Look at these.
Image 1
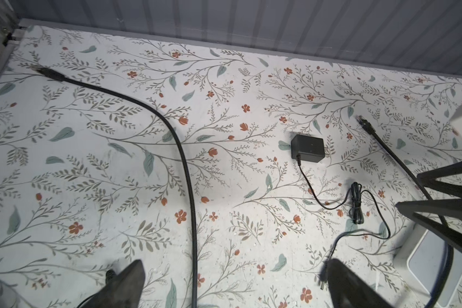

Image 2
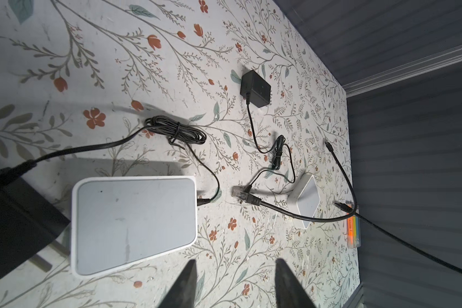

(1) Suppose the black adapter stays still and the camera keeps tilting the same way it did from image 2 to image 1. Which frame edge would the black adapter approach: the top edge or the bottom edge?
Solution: the bottom edge
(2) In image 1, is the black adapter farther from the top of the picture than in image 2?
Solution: yes
